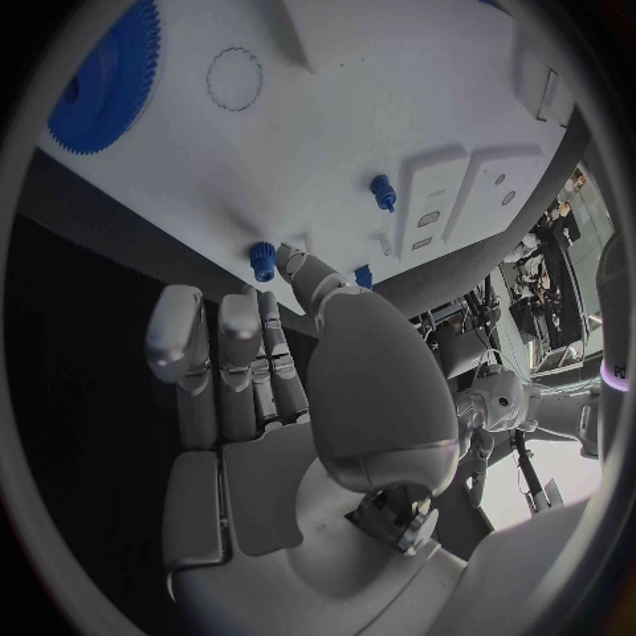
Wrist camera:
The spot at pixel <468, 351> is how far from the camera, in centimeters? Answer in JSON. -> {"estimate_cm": 113.9}
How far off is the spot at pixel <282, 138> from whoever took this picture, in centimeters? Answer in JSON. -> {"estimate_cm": 7.1}
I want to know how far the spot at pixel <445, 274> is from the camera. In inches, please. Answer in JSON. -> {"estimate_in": 12.6}
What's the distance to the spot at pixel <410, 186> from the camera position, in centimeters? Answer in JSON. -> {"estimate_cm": 10.4}
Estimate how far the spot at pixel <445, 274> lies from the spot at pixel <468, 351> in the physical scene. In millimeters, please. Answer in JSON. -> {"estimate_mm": 1327}
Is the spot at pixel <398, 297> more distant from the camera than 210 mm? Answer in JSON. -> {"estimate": true}
